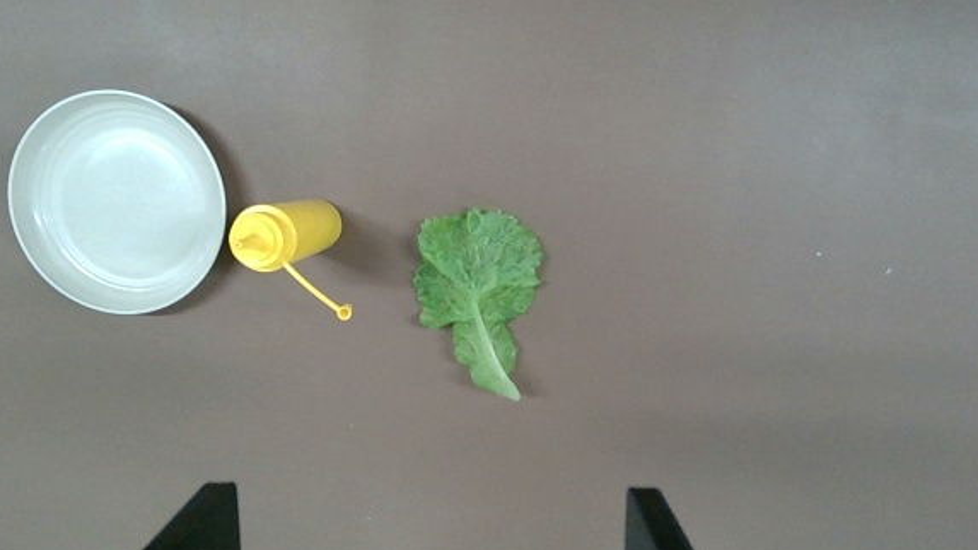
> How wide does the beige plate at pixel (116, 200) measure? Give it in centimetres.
20.0 centimetres
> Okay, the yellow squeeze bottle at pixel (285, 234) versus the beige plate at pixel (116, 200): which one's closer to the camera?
The yellow squeeze bottle
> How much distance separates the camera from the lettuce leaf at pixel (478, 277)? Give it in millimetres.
588 millimetres
